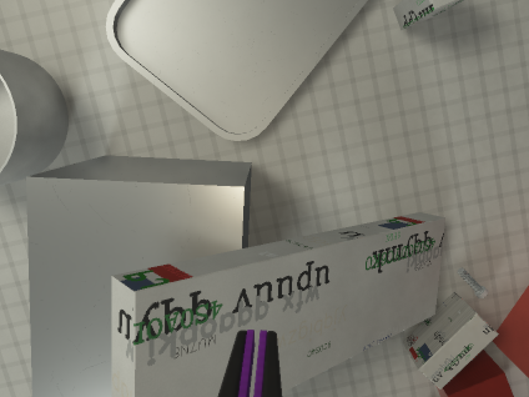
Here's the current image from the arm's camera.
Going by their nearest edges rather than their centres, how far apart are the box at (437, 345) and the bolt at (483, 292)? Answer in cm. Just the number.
1
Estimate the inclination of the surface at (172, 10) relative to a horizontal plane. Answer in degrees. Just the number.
0
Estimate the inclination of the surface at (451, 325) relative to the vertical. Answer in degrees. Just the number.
0
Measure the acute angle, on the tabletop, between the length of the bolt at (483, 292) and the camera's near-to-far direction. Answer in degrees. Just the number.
46
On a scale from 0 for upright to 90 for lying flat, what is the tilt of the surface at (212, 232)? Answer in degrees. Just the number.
90
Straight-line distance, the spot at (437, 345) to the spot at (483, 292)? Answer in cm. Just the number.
6
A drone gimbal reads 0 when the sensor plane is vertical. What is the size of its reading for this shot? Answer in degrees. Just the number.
79
